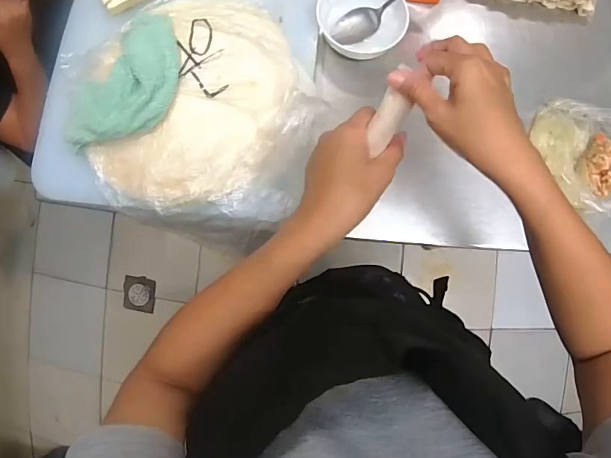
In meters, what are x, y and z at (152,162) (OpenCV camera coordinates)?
(-0.169, -0.069, 0.481)

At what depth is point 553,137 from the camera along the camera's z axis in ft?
1.59

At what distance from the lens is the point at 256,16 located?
495 mm

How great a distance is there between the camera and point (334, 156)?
37.6 cm

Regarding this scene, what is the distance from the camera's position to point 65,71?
486mm

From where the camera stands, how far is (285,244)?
0.36m

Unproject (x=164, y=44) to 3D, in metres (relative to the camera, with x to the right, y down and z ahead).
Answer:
(-0.168, -0.209, 0.483)

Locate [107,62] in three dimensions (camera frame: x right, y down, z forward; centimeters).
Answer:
(-23.9, -19.0, 48.1)

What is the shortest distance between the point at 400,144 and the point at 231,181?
0.602 feet

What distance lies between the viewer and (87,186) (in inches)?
19.36

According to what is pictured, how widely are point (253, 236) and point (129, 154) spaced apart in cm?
16.8

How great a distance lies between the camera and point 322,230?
13.89 inches

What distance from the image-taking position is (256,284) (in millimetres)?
360

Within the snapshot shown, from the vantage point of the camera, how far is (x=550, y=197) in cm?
29.8
